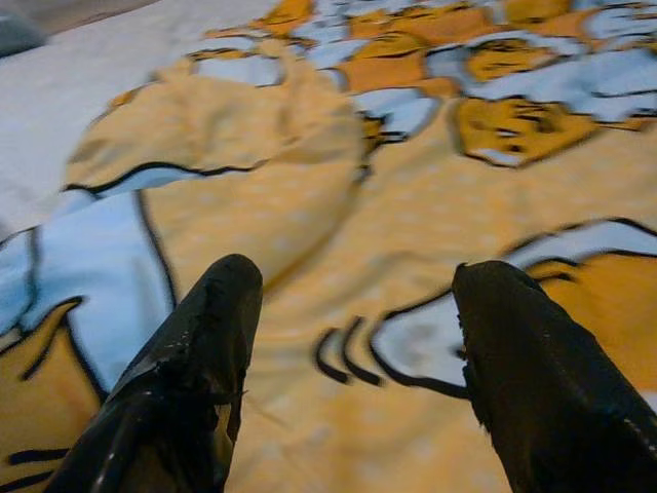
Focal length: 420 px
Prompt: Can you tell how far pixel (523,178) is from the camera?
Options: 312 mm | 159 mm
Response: 312 mm

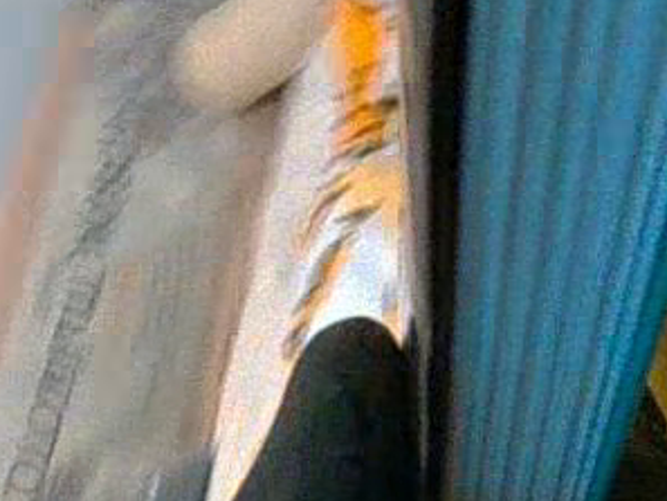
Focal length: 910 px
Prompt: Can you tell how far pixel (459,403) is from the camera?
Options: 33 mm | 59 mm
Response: 59 mm

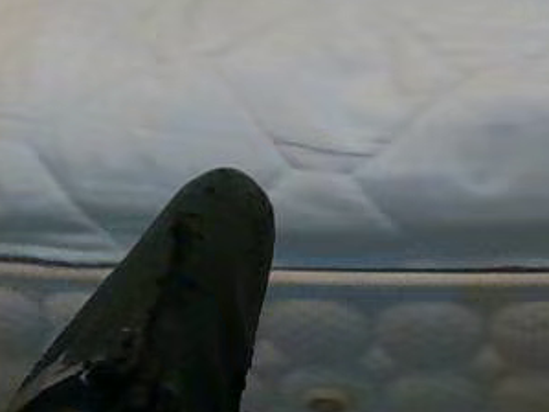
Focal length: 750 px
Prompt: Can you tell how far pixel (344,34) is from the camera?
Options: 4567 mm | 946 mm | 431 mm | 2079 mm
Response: 431 mm

